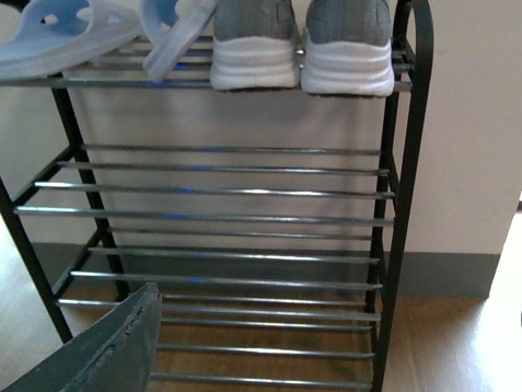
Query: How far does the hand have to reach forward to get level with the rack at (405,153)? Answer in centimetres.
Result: Roughly 31.6 cm ahead of the tips.
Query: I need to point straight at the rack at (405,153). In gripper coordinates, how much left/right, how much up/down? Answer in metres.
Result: Move 0.087 m right and 0.102 m down.
